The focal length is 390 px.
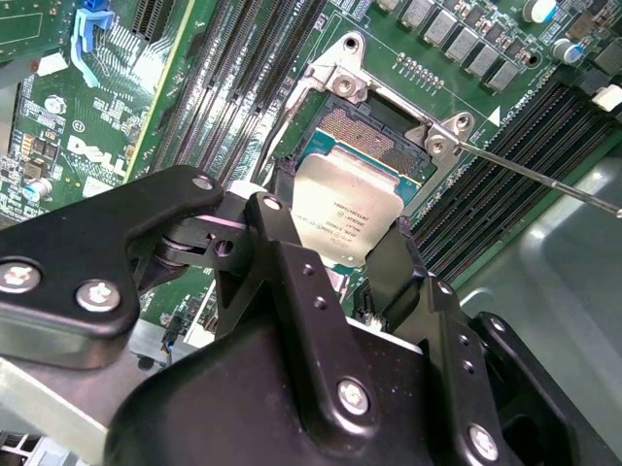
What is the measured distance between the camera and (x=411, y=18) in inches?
5.19

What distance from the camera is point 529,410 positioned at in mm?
94

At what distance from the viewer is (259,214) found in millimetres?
103

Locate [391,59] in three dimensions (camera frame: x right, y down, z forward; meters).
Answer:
(0.031, -0.065, 0.146)

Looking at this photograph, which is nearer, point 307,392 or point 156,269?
point 307,392

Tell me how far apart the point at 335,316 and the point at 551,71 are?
13.7 centimetres

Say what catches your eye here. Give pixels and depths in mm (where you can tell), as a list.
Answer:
- thin silver wire lever [544,179]
- cpu [345,208]: 146 mm

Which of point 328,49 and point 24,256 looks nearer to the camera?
point 24,256

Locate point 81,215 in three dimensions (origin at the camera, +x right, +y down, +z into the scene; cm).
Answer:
(-4.4, -0.3, 7.4)

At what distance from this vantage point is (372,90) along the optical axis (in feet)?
0.500

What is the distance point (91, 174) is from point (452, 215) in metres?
0.170

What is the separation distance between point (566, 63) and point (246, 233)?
132mm

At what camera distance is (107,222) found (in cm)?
7.6

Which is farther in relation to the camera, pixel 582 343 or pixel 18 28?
pixel 582 343

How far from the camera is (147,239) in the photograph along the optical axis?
0.279ft

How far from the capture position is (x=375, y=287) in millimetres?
144

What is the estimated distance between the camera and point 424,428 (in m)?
0.073

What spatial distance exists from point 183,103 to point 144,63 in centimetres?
2.0
